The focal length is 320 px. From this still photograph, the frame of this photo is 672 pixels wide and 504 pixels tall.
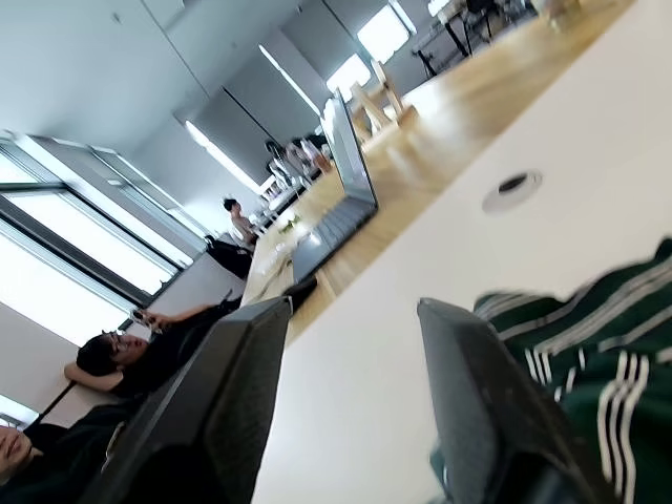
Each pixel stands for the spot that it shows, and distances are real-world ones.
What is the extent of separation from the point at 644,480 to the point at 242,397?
156 mm

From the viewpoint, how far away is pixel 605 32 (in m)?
0.407

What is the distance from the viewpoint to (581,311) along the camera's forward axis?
0.179 meters

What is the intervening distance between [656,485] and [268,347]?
153 mm

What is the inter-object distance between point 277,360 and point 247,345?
0.074 feet

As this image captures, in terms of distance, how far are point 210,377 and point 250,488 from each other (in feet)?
0.097

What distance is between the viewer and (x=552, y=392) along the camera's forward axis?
0.164 m

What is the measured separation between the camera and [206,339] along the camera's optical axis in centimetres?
7.1

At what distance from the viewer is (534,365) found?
17.9cm

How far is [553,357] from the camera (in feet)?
0.571

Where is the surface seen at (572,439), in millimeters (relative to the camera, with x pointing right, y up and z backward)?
(36, -26, -50)

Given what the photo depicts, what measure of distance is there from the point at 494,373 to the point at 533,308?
0.167 m

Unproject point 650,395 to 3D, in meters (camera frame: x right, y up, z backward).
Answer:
(0.130, -0.051, -0.133)

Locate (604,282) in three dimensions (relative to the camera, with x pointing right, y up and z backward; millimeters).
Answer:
(147, -5, -181)

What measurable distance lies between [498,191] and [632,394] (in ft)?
0.745

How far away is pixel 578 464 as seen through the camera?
0.151ft

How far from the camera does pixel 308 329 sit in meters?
0.424

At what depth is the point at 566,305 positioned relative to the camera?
0.614ft
